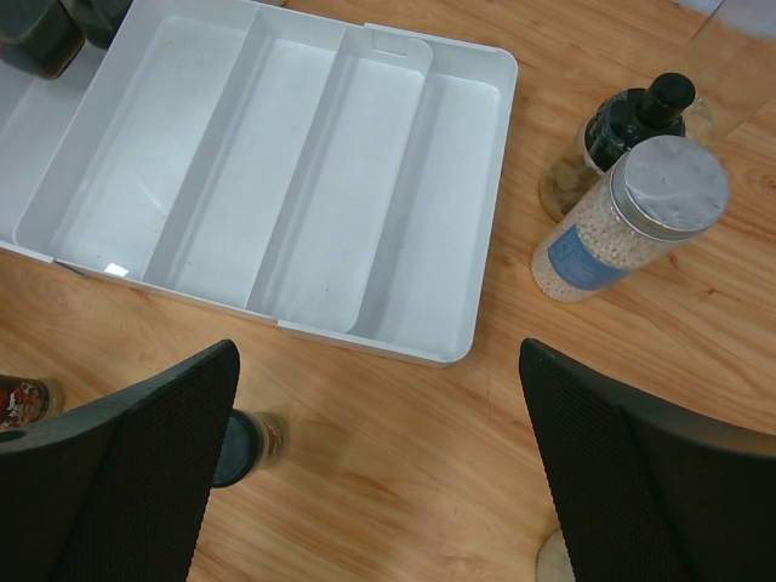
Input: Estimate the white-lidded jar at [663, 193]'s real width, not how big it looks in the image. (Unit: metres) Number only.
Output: 0.057
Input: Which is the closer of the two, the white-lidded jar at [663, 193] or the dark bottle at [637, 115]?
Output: white-lidded jar
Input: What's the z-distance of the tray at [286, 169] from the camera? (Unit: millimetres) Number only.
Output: 401
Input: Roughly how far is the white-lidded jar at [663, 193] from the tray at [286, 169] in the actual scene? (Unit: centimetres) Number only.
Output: 28.3
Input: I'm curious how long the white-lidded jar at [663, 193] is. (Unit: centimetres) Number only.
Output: 14.9
